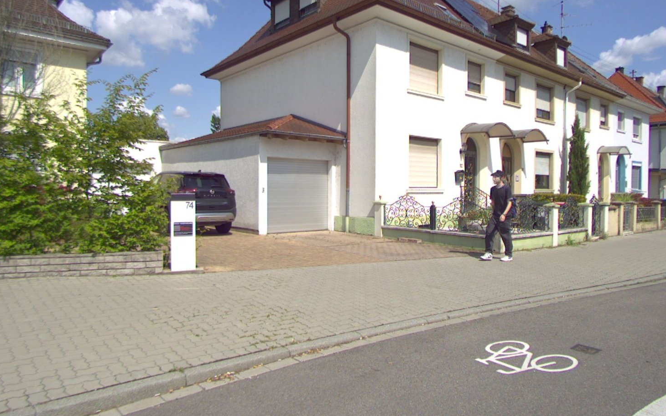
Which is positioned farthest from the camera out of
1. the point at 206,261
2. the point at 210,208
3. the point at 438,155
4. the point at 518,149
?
the point at 518,149

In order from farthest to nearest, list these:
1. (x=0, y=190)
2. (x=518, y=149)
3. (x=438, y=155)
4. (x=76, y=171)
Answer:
(x=518, y=149), (x=438, y=155), (x=76, y=171), (x=0, y=190)

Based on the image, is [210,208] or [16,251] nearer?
[16,251]

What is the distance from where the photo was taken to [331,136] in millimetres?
13306

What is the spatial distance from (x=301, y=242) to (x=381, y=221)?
9.10ft

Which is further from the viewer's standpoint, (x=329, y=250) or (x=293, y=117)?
(x=293, y=117)

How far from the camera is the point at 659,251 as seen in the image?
427 inches

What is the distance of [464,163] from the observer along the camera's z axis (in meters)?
15.7

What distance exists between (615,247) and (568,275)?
4.23m

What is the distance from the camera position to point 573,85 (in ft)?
69.5

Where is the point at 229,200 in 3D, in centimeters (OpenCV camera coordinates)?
(-280, -20, 1209)

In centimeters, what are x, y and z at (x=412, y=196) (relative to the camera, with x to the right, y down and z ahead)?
(241, -34, 1397)

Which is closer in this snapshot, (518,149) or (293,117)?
(293,117)

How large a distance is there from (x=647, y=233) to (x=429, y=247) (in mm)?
8758

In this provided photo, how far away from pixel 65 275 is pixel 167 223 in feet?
5.12

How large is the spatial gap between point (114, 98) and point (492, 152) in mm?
13690

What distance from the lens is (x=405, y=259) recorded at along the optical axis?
8.86 meters

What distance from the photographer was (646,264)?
9266 millimetres

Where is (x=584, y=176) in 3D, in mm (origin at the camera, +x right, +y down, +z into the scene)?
(11045, -1369, 20244)

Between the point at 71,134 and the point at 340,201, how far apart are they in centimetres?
860

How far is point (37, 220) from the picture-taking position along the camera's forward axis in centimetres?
629

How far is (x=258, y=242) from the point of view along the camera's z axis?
10794 mm

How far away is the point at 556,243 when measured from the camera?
11.4 m
